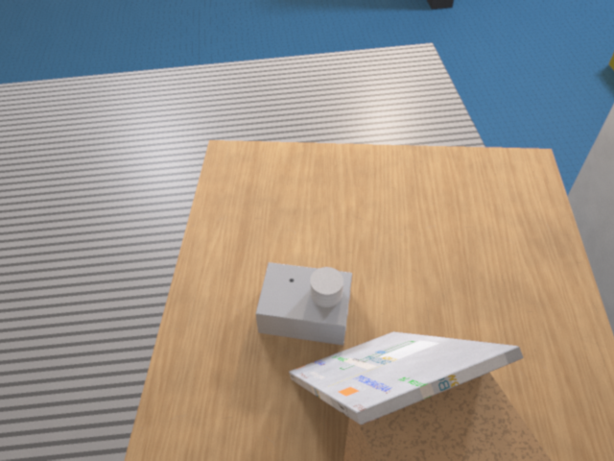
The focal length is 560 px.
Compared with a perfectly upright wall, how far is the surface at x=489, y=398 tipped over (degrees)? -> 90
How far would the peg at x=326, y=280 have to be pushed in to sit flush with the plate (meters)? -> 0.02
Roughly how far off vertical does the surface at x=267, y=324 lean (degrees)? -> 0
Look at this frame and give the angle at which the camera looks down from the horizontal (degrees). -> 50
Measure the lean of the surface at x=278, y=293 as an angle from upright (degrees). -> 90
